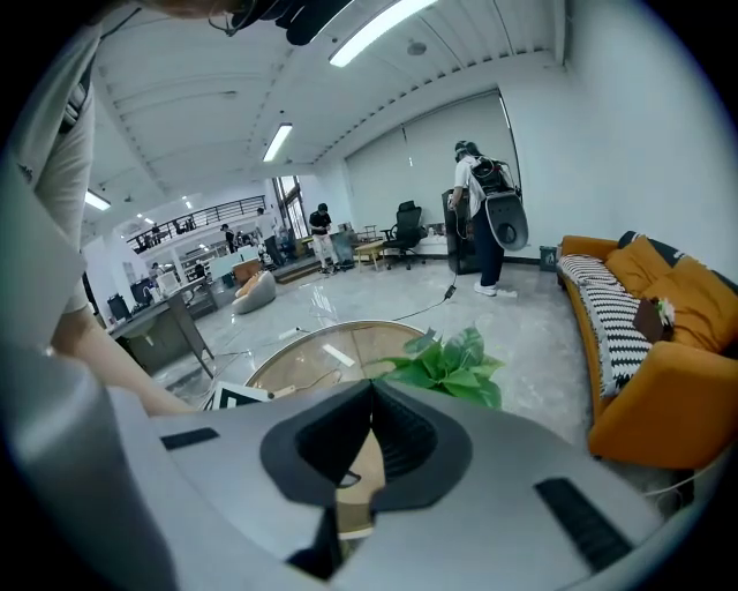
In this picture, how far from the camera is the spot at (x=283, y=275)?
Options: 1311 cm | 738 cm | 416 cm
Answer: 416 cm
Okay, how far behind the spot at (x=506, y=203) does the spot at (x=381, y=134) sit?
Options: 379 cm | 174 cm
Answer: 174 cm
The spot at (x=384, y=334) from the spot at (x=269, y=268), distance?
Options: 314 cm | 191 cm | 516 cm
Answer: 516 cm
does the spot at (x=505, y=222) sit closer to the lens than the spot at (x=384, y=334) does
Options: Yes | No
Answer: No
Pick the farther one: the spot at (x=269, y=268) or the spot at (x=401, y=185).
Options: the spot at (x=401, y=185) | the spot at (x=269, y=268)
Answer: the spot at (x=269, y=268)
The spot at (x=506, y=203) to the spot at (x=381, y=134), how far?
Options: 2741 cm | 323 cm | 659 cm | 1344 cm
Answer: 323 cm
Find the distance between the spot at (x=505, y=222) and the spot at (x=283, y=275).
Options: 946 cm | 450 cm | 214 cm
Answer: 450 cm
